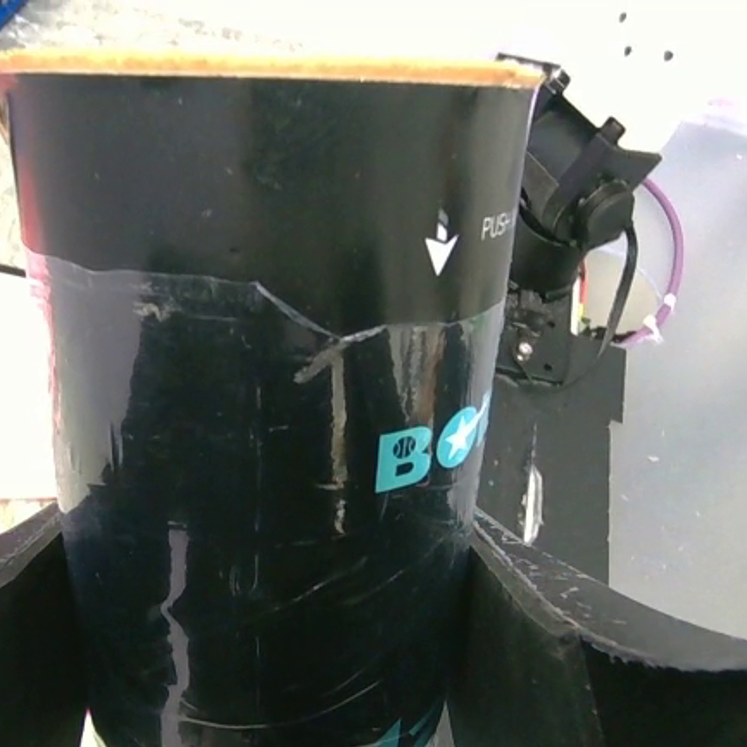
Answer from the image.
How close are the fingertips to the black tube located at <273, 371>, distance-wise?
8.2 cm.

